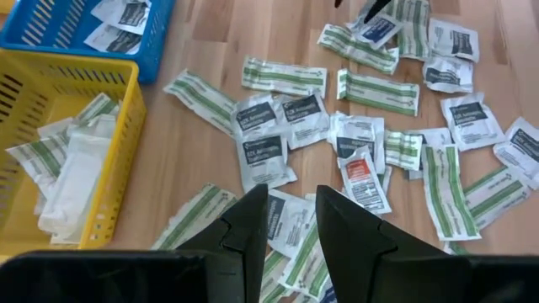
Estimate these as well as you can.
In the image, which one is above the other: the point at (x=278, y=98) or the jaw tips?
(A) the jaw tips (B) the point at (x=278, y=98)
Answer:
B
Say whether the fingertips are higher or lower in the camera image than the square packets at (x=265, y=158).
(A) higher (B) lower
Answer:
B
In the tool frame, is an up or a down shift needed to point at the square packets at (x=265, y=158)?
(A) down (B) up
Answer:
A
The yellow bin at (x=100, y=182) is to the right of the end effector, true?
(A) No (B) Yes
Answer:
A
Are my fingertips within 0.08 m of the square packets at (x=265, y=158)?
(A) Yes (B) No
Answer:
B
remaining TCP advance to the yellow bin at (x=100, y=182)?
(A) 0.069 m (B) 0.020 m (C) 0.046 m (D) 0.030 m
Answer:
A
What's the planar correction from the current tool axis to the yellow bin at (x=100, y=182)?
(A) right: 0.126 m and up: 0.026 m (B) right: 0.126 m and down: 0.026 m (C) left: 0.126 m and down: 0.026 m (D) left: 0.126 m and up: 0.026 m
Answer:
C
